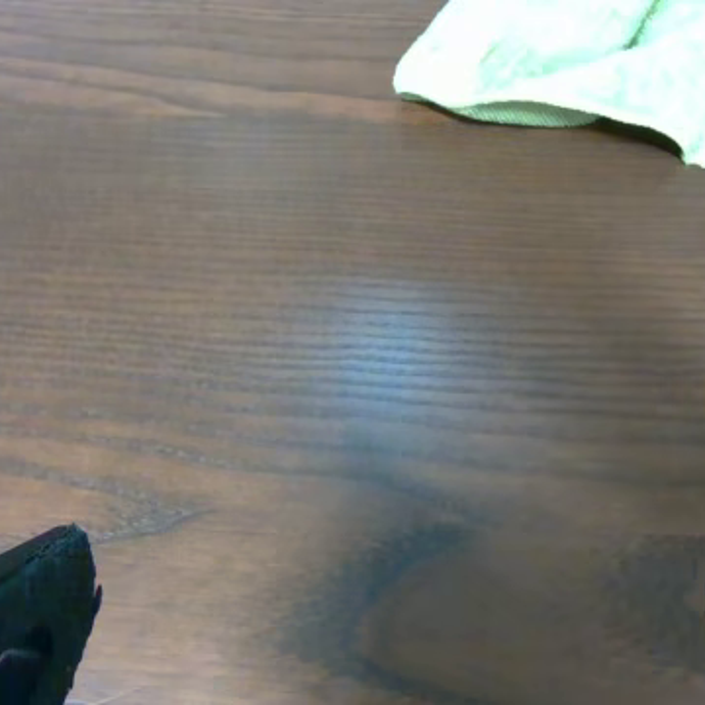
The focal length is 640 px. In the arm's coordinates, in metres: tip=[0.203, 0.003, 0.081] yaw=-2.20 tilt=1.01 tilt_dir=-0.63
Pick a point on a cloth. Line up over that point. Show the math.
Cloth: pixel (657, 65)
Spot straight below the gripper: (394, 664)
Offset right in the picture ≈ 0.107 m
Offset up in the picture ≈ 0.220 m
Picture right, in the arm's axes = (cos(yaw), sin(yaw)) = (cos(-2.20), sin(-2.20)) = (-0.589, -0.808)
Picture up, in the arm's axes = (-sin(yaw), cos(yaw)) = (0.808, -0.589)
Move = offset right · picture right + offset up · picture up = 0.107 · (-0.589, -0.808) + 0.220 · (0.808, -0.589) = (0.115, -0.216) m
Goal = tip + move = (0.203, 0.003) + (0.115, -0.216) = (0.318, -0.213) m
Length of the move = √(0.115² + (-0.216)²) = 0.245 m
Lined up before moving (within 0.02 m)? 0.245 ≥ 0.02, so no
